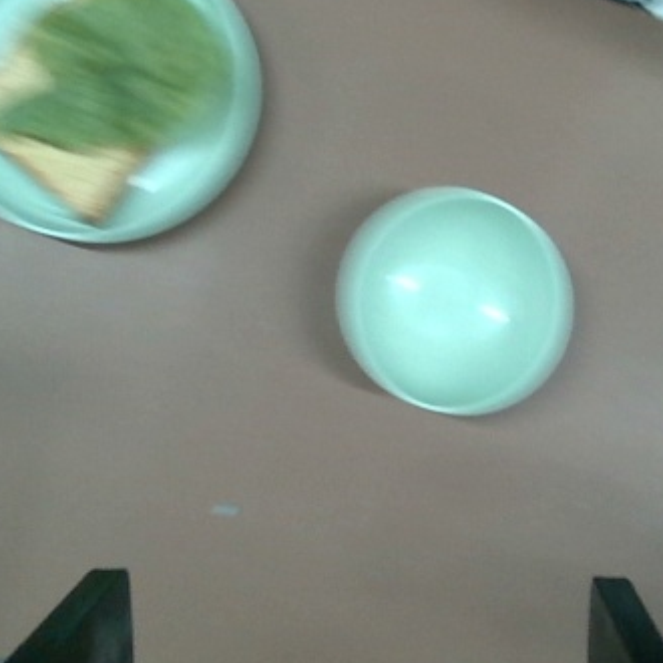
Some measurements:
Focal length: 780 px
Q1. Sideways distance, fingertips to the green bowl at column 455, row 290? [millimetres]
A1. 39 millimetres to the right

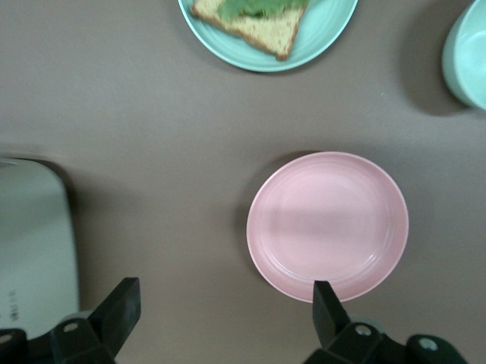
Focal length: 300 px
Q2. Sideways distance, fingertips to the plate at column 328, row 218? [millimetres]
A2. 118 millimetres to the right

